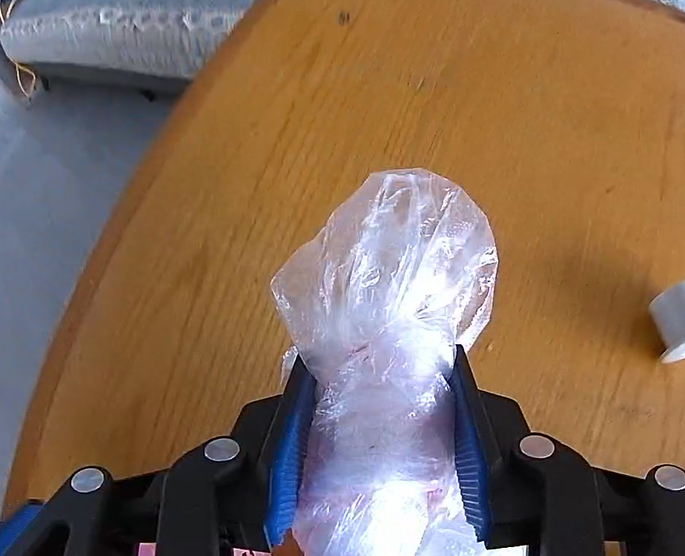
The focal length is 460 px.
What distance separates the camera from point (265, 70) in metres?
0.241

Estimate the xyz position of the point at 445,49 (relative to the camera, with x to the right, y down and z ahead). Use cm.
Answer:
(5.5, -12.5, 22.3)

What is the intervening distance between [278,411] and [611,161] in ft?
0.614

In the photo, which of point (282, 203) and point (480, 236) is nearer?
point (480, 236)

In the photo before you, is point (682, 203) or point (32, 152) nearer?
point (682, 203)

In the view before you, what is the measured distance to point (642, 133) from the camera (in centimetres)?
18.5

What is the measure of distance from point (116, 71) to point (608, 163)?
118.2 cm

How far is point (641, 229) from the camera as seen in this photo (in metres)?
0.170

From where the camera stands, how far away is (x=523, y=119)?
0.654 feet

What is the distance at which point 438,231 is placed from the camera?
12.4cm

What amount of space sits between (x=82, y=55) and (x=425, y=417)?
4.004 feet

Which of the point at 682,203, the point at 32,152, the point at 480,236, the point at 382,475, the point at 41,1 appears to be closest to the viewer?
the point at 382,475

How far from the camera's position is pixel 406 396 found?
0.319ft

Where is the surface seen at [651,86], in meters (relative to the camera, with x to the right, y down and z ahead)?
(0.169, -0.105, 0.193)

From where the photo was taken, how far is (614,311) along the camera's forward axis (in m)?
0.162

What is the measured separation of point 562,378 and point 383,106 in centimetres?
15.2

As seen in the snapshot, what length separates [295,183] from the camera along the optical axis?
209mm

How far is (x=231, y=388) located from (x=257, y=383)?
0.012m

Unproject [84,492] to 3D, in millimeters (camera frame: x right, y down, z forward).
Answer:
(-42, 35, 59)

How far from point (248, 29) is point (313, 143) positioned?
0.115 meters

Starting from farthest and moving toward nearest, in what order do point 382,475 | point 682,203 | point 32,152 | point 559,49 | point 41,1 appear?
1. point 32,152
2. point 41,1
3. point 559,49
4. point 682,203
5. point 382,475

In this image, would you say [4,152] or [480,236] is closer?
[480,236]

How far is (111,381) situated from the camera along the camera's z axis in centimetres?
19.2
